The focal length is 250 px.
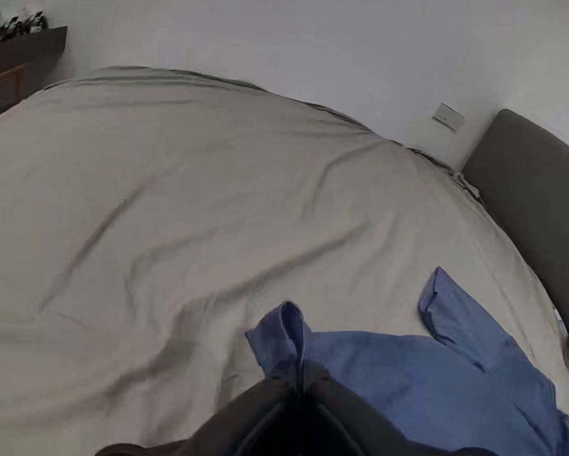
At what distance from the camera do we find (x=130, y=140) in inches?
16.72

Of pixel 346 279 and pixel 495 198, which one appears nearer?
pixel 346 279

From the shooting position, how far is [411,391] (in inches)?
8.15

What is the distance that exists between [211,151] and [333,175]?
266mm

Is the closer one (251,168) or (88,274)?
(88,274)

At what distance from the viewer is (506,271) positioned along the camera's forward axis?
542mm

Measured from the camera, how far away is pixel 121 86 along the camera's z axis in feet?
2.18

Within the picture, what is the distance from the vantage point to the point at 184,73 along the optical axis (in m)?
0.93

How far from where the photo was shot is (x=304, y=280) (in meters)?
0.30

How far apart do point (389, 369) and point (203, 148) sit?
471 mm

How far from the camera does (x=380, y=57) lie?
0.91 m

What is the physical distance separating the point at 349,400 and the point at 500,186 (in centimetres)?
131.7

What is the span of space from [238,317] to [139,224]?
170mm

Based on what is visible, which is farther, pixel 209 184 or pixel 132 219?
pixel 209 184

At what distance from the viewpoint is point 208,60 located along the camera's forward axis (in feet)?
3.08

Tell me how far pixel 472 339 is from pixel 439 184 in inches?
28.65

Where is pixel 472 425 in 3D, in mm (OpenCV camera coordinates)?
(223, 231, 181)

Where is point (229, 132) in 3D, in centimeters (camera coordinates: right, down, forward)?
(-12.8, -22.1, 55.6)

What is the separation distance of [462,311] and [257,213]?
14.78 inches

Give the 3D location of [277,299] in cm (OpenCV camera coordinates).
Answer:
(-0.8, 7.7, 26.8)

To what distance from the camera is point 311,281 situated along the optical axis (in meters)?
0.30

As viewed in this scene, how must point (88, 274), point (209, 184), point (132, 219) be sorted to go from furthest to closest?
point (209, 184)
point (132, 219)
point (88, 274)

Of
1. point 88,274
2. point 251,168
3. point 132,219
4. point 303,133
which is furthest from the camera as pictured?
point 303,133
